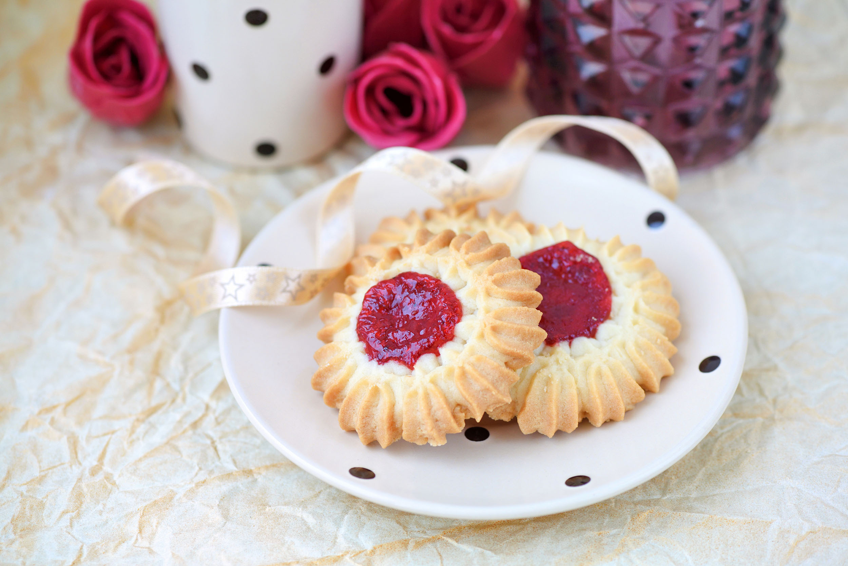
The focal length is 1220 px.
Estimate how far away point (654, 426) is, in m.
0.34
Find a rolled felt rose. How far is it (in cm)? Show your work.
Pixel: (404, 100)
Endpoints: (345, 91), (465, 109)
Size in the image = sqrt((465 - 345)**2 + (109 - 91)**2) = 121 px
Physical size ~ 4.3 cm
Depth = focal length * physical size / size in the image = 1220 * 4.3 / 121 = 43.4 cm
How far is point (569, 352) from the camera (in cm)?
34.6
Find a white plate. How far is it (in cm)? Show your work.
Pixel: (508, 452)
Endpoints: (232, 389), (745, 334)
Size in the image = sqrt((745 - 232)**2 + (389 - 334)**2) = 516 px
Physical size ~ 14.7 cm
Depth = focal length * physical size / size in the image = 1220 * 14.7 / 516 = 34.8 cm
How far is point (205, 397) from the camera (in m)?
0.38
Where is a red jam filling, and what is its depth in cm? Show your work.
Pixel: (407, 318)
Endpoints: (360, 339), (455, 297)
Size in the image = sqrt((455 - 360)**2 + (339 - 297)**2) = 104 px
Physical size ~ 2.9 cm
Depth = focal length * physical size / size in the image = 1220 * 2.9 / 104 = 34.0 cm
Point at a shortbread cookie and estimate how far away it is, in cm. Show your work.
Pixel: (575, 319)
Endpoints: (432, 209), (656, 390)
Size in the image = sqrt((656 - 432)**2 + (390 - 209)**2) = 288 px
Physical size ~ 8.3 cm
Depth = focal length * physical size / size in the image = 1220 * 8.3 / 288 = 35.2 cm
